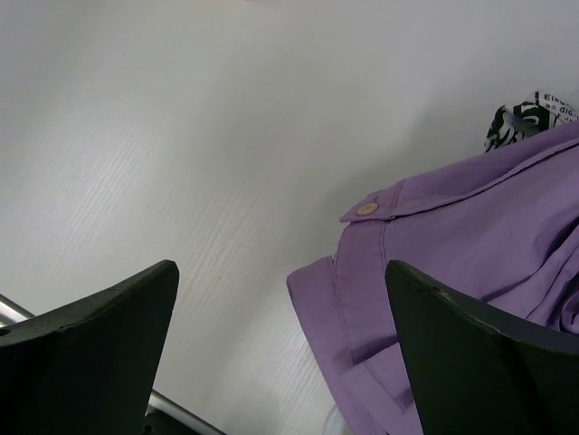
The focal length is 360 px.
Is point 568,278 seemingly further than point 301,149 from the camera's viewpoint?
No

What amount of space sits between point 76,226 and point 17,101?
0.144 meters

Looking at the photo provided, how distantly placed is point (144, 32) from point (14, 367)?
1.265ft

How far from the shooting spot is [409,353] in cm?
12.3

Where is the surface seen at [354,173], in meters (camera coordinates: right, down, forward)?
(0.065, -0.047, 0.357)

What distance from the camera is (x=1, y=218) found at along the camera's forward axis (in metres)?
0.360

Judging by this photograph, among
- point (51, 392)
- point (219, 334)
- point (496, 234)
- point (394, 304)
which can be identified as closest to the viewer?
point (51, 392)

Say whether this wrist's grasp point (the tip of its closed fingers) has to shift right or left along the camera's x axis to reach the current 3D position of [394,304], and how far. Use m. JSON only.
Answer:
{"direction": "right", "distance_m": 0.045}

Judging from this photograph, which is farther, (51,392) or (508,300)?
(508,300)

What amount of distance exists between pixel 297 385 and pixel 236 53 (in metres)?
0.341

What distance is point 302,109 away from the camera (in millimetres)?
358

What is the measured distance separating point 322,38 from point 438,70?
122 millimetres

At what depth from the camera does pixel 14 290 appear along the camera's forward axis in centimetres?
35.9

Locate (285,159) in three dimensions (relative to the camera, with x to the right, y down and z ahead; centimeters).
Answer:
(-0.4, -6.2, 35.8)

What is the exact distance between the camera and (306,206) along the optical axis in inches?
14.07

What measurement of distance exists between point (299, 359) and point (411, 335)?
0.844 ft

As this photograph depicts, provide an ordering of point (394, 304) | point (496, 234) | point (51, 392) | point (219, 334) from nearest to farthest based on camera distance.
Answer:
point (51, 392), point (394, 304), point (496, 234), point (219, 334)

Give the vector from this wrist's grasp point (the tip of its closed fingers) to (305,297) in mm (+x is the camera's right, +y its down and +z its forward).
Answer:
(15, 33, 97)

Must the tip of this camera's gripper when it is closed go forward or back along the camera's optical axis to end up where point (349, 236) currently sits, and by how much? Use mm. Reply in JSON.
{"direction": "forward", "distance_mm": 96}

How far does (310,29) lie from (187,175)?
19.4 cm

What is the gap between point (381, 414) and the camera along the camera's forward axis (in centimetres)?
22.7

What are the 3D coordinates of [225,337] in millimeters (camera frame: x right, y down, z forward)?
(-64, 118, 356)

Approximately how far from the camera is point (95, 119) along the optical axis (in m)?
0.361

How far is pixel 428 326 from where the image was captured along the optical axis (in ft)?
0.350

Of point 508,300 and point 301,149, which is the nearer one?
point 508,300

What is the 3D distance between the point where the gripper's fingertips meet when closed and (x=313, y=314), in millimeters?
106

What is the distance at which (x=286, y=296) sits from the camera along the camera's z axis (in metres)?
0.356
